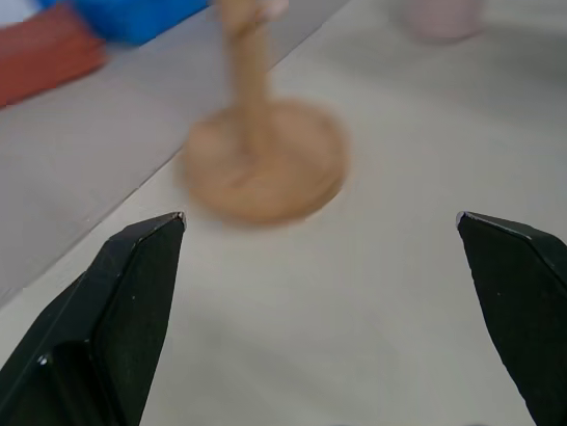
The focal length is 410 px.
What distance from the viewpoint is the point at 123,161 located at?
336 millimetres

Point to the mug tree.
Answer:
(257, 153)

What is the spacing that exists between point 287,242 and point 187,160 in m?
0.111

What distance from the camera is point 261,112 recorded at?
27.2cm

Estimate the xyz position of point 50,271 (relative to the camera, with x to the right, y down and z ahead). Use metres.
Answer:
(-0.152, 0.038, 0.268)

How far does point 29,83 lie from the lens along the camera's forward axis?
1.374 ft

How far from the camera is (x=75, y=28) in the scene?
1.477ft

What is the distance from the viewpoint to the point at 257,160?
11.92 inches

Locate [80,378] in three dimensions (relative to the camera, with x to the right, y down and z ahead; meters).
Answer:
(-0.030, 0.024, 0.061)

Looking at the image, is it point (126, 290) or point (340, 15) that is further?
point (340, 15)

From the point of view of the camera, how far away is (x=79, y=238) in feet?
0.936

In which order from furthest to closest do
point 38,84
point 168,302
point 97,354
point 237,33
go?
point 38,84 → point 237,33 → point 168,302 → point 97,354

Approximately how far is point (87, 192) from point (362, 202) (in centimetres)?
20.8

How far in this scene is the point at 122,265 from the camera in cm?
7.0

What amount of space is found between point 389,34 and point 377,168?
19.8cm

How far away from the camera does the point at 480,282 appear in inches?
3.64

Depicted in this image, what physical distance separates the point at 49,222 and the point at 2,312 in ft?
0.234

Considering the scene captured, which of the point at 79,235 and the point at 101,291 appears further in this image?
the point at 79,235
